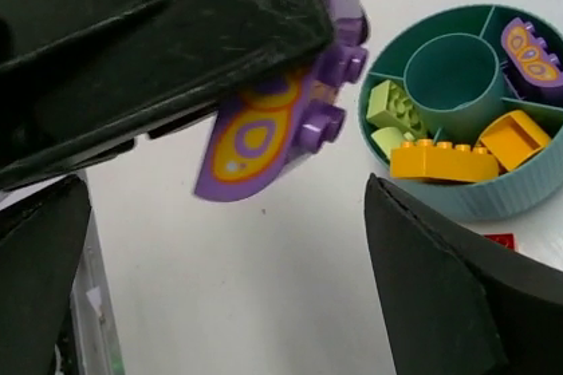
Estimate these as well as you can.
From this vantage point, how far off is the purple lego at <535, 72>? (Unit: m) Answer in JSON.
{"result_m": 0.337}
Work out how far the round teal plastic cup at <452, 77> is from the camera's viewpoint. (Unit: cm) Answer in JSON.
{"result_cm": 38.5}
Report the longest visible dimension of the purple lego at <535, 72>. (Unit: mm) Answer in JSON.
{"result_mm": 62}
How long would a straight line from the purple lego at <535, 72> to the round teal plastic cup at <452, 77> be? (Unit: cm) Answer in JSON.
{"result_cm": 5.9}
